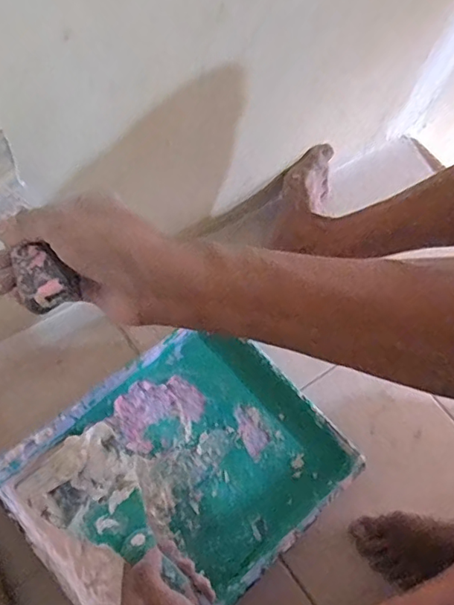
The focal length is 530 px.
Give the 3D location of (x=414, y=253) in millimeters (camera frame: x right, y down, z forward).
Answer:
(210, -52, 628)

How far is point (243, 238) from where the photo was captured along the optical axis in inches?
30.54

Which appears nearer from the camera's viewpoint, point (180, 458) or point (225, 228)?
point (180, 458)

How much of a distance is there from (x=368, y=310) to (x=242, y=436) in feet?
1.303

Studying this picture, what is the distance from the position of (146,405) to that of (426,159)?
589 mm

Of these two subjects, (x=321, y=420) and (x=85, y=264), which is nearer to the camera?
(x=85, y=264)

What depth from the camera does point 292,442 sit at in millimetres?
649

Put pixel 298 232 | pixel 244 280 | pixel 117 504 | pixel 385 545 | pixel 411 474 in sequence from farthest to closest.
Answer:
pixel 298 232 → pixel 411 474 → pixel 385 545 → pixel 117 504 → pixel 244 280

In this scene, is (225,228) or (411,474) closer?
(411,474)

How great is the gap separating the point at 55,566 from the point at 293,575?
0.917ft

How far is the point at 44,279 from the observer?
29.9 centimetres

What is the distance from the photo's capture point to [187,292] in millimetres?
289

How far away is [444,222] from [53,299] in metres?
0.454

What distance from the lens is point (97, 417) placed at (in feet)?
2.039

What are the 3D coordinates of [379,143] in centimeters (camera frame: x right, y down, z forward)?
(23.6, -24.7, 89.0)

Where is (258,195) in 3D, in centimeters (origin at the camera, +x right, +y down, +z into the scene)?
(4.2, -14.7, 76.6)

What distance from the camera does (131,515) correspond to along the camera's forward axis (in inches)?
16.84

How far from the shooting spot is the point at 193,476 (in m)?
0.614

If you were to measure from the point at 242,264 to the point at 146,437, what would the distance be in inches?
15.88

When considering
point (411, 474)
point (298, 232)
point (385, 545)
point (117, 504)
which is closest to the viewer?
point (117, 504)

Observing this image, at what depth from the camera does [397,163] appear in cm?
88.7

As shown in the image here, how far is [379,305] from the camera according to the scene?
287 millimetres

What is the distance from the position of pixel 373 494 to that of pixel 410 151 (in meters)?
0.534
